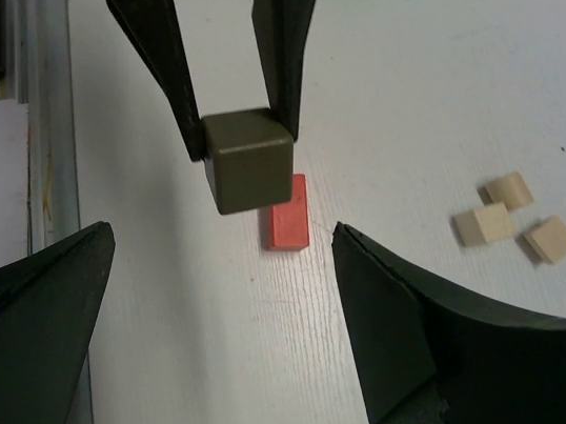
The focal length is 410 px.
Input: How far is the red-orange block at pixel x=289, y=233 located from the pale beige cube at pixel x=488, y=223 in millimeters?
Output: 166
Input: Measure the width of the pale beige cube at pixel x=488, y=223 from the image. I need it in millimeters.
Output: 28
